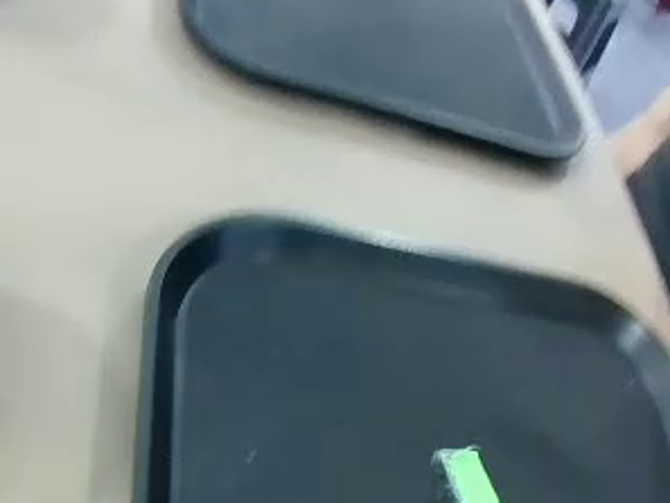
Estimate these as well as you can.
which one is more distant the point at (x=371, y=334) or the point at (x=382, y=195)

the point at (x=382, y=195)

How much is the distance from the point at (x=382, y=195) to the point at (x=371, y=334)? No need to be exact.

~9 cm

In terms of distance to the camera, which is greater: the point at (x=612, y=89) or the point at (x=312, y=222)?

the point at (x=612, y=89)

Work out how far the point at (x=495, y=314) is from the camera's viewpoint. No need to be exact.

~37 cm

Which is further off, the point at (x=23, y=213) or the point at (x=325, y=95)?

the point at (x=325, y=95)

